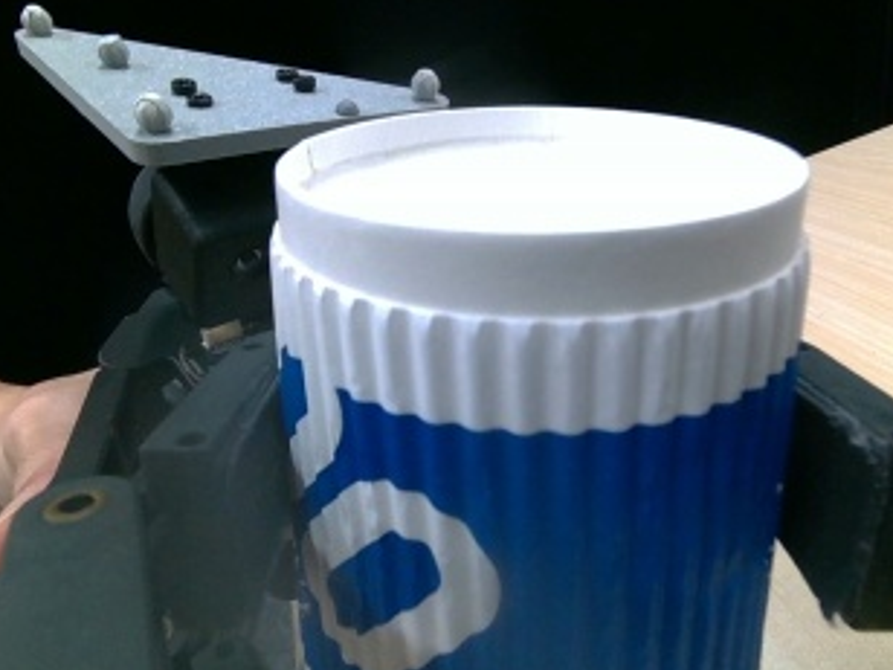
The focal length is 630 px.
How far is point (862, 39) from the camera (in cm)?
117.1
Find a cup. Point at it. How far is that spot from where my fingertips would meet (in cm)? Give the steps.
Where the fingertips would meet: pixel (512, 363), depth ≈ 11.2 cm
Cup: pixel (546, 416), depth ≈ 5.8 cm
Ahead = object depth − fingertip depth = 5.8 − 11.2 = -5.4 cm
Right of the fingertips ≈ -0.1 cm
Down from the fingertips ≈ 0.2 cm
Straight-line distance = √(ahead² + right² + down²) = √((-5.4)² + (-0.1)² + 0.2²) = 5.4 cm
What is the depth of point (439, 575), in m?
0.065
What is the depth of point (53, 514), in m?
0.061
